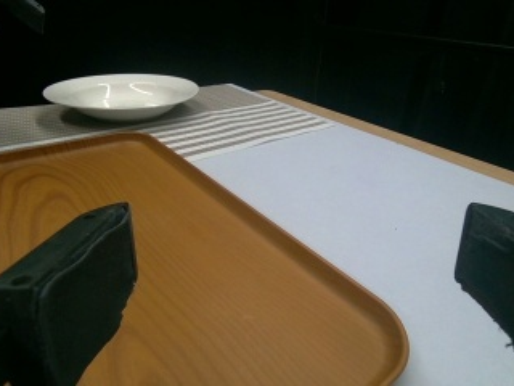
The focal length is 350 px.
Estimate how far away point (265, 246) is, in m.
0.26
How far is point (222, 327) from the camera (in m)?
0.19
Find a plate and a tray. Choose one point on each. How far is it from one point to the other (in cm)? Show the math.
Plate: at (119, 95), depth ~ 55.5 cm
Tray: at (47, 200), depth ~ 29.5 cm
Difference in the image plane ~ 16.8 cm
Depth difference = 55.5 - 29.5 = 26.0 cm
Straight-line distance = sqrt(difference in the image plane**2 + depth difference**2) = sqrt(16.8**2 + 26.0**2) = 31.0 cm
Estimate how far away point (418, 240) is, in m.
0.28
